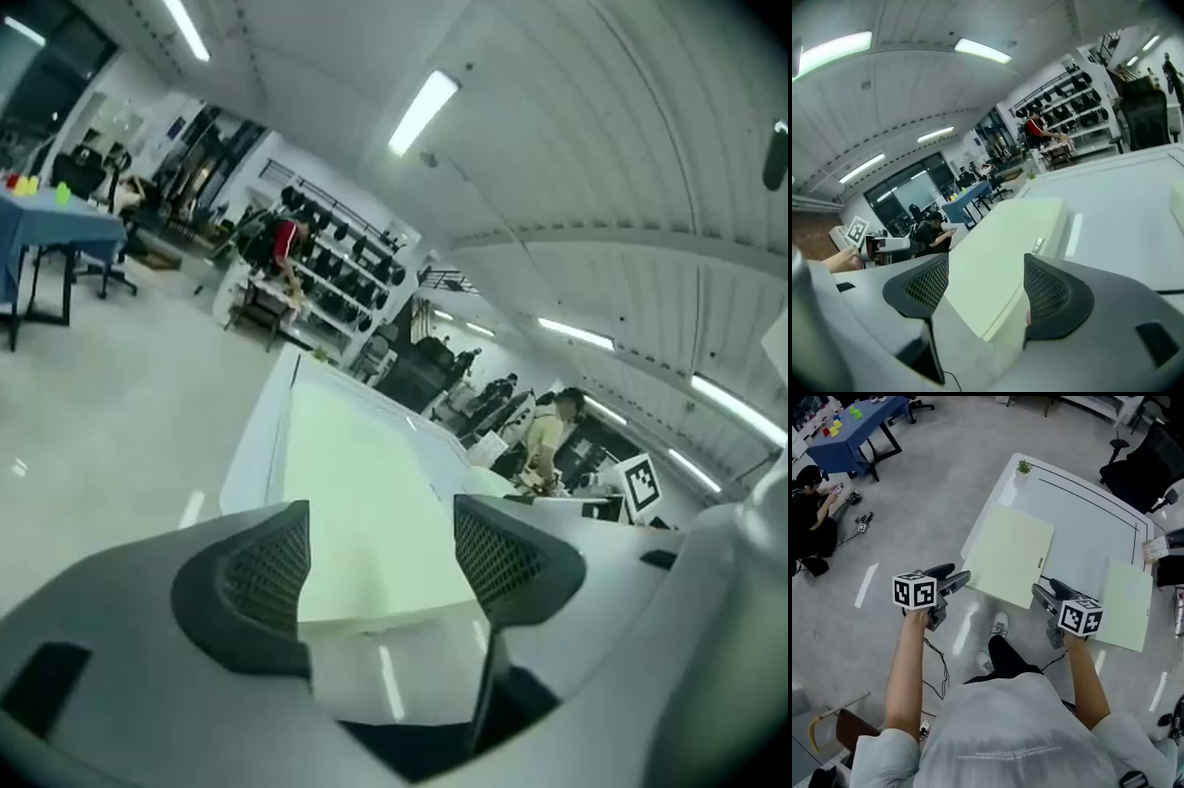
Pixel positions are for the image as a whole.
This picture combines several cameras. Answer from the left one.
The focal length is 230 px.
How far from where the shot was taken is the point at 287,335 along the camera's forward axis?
3.056 meters

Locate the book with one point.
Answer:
(367,494)

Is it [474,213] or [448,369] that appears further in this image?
[474,213]

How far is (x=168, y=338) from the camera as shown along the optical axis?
54.90 inches

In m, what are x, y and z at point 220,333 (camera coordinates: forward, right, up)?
(1.997, -1.790, 0.631)

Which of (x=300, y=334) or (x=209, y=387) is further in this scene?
(x=300, y=334)

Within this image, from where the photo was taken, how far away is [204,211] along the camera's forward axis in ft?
8.316

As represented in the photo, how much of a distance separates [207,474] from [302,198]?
3.093 metres

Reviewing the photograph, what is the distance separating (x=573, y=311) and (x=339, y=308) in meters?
3.472

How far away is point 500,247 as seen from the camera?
8.415 feet

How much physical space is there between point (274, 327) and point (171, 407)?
1.498m

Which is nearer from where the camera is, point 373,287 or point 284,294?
point 284,294

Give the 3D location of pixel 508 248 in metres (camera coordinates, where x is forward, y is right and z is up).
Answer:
(2.500, 1.472, 1.820)

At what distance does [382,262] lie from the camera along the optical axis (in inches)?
114.51

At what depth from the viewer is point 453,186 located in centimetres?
222.8

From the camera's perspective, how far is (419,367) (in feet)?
6.149

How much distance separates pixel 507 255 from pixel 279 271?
3.177m

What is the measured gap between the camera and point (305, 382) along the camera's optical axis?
20.33 inches
